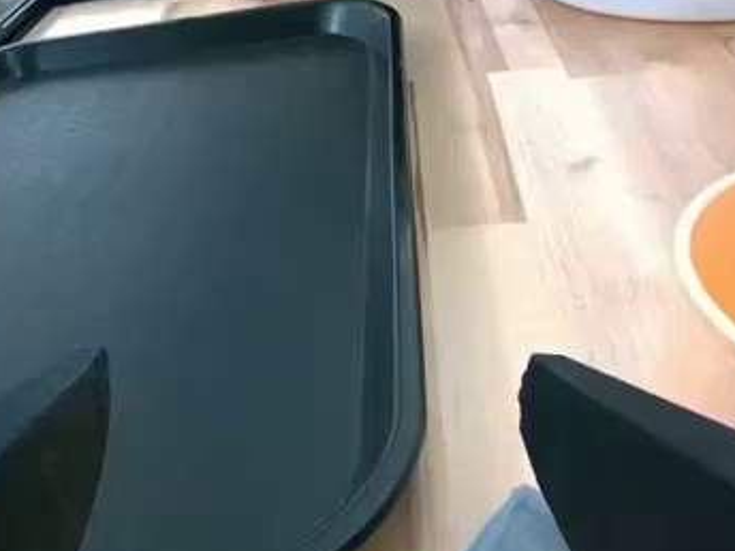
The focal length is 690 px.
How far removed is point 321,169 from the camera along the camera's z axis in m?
0.388

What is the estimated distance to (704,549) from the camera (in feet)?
0.247

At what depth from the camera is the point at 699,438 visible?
0.267 feet

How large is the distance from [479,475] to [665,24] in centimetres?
36.0

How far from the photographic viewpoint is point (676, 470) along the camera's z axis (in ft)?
0.257

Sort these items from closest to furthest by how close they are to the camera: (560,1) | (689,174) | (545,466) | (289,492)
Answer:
(545,466) → (289,492) → (689,174) → (560,1)

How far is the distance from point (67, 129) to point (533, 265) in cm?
32.6

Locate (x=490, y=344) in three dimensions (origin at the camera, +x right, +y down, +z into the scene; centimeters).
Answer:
(4.7, 2.7, 28.9)

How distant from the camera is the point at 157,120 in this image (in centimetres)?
44.7

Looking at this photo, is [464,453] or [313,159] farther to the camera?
[313,159]

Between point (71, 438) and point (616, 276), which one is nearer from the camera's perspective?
point (71, 438)

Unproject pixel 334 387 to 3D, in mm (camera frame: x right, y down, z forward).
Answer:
(-14, 44, 278)

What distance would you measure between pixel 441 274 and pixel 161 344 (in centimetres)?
12.9

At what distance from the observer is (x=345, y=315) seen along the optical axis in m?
0.306

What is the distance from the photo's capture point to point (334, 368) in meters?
0.285

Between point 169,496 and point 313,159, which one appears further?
point 313,159

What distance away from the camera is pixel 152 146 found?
0.424 metres

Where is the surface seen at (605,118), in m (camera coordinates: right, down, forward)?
(0.128, -0.087, 0.404)

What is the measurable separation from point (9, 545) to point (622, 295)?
10.89 inches

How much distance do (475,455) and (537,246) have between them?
0.379 ft

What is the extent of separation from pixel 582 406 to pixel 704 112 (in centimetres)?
35.7

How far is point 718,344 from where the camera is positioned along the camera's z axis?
15.1 cm

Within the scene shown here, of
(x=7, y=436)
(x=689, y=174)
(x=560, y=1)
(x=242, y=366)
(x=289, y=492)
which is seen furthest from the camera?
(x=560, y=1)
